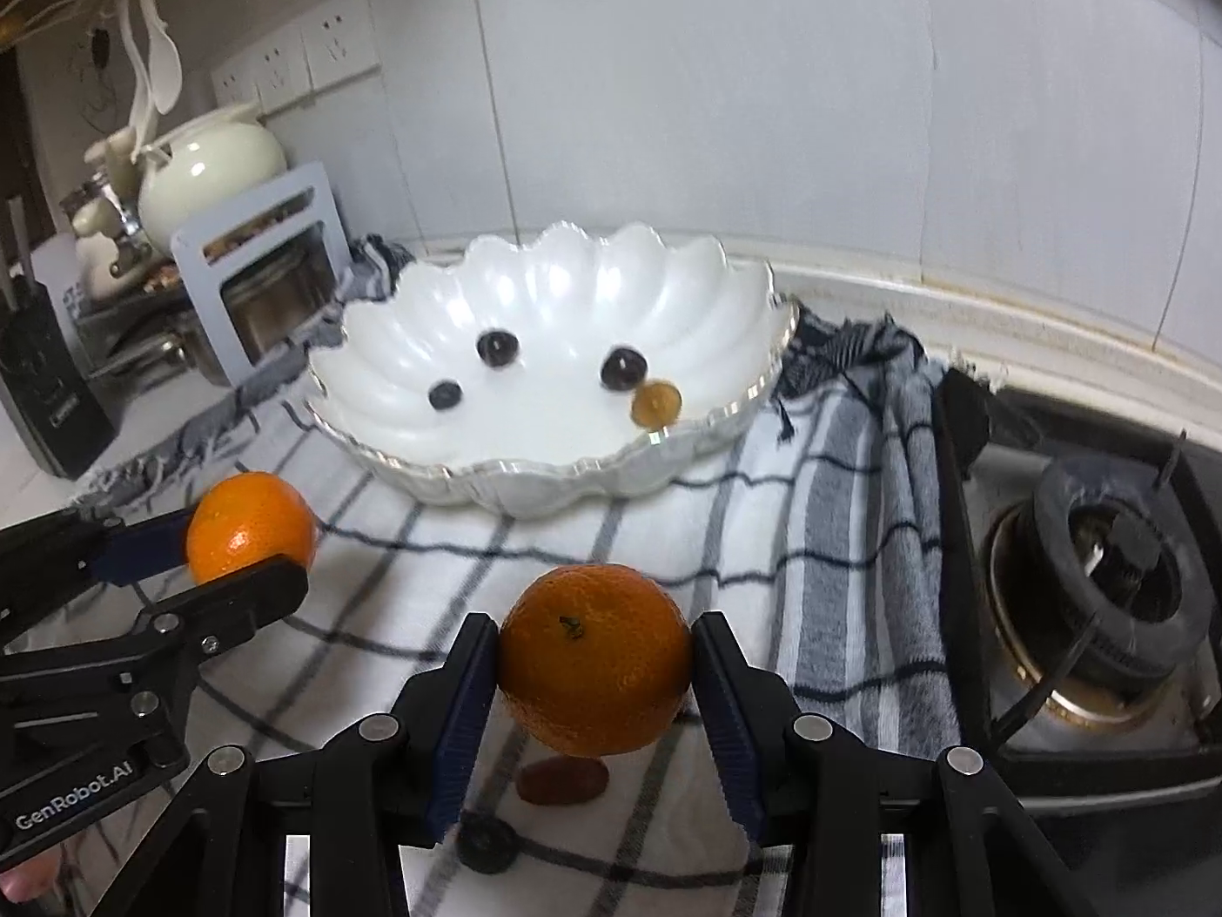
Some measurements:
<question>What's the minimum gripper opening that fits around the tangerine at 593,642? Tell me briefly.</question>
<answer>Close to 1.6 inches.</answer>
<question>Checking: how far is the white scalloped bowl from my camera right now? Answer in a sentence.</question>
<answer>That's 12.2 inches.</answer>
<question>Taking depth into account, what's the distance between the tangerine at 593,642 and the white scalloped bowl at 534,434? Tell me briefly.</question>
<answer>Approximately 8.5 inches.</answer>
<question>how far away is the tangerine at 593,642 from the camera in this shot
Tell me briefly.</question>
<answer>Estimated at 4.2 inches.</answer>
